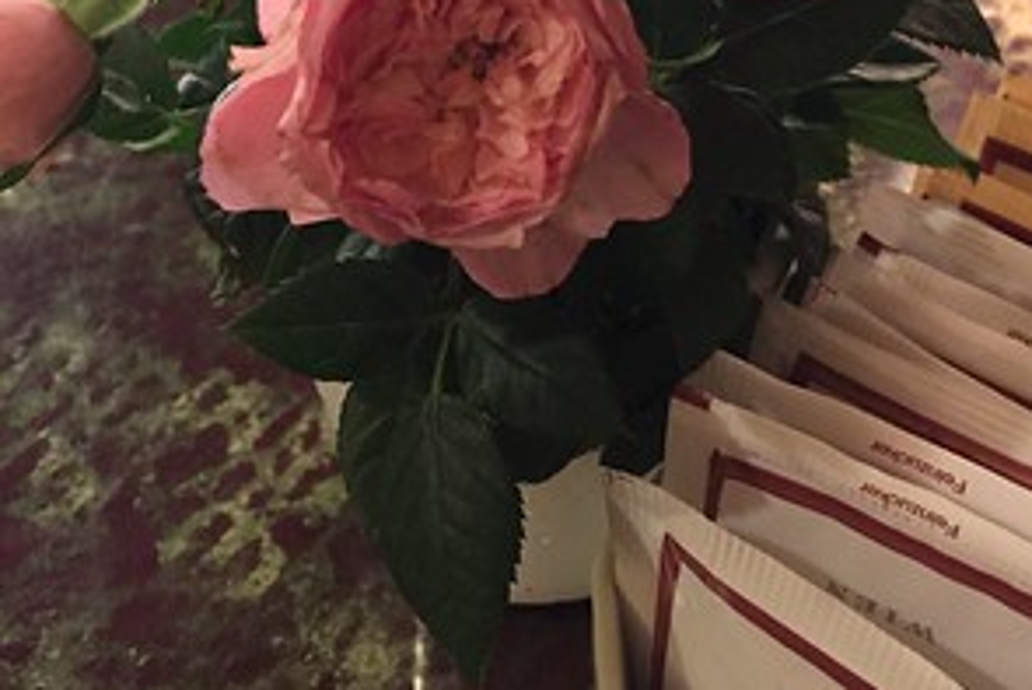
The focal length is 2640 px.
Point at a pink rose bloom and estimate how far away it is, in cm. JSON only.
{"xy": [456, 85], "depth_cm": 34.3}
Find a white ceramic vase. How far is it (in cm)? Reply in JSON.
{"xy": [543, 523], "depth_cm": 45.1}
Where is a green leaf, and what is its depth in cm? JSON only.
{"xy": [435, 509], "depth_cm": 38.2}
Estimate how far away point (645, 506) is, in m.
0.395
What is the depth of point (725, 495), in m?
0.402
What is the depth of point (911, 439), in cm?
39.8
